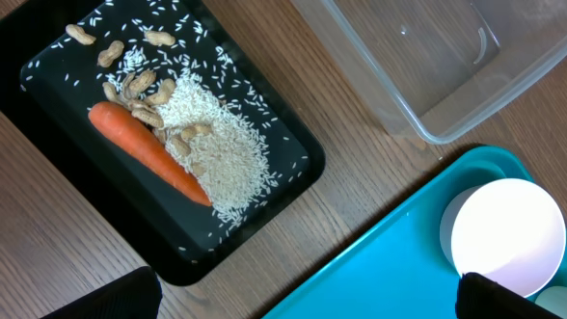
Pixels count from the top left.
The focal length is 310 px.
How far away along the pointing direction is the carrot at (121, 128) from the gripper fingertips? I need it in cm. No need to be exact.
20 centimeters
Distance of the black tray at (127, 193) from the gripper fingertips? I need it in cm. No need to be exact.
28 centimeters
Estimate the distance from the fingertips to the cup at (502, 226). I need it in cm. No need to be exact.
32 centimeters
Does the end effector need a leftward or rightward shift to align with the carrot at (121, 128)?
left
